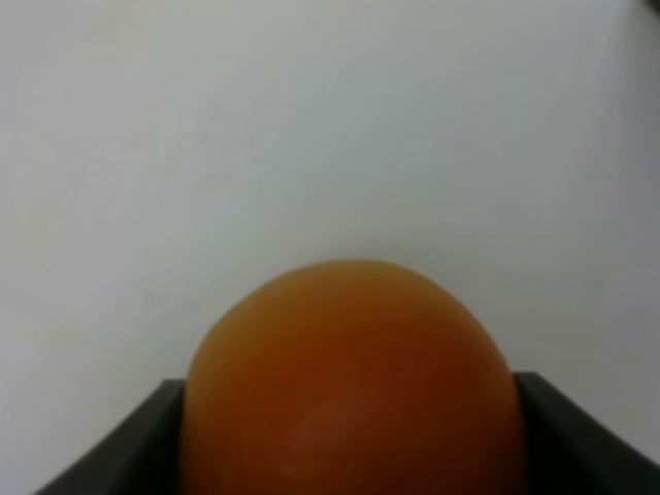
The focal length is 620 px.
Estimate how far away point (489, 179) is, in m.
0.138
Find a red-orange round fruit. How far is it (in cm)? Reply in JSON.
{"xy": [349, 381], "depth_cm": 8.8}
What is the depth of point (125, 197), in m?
0.132
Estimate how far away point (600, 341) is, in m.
0.148
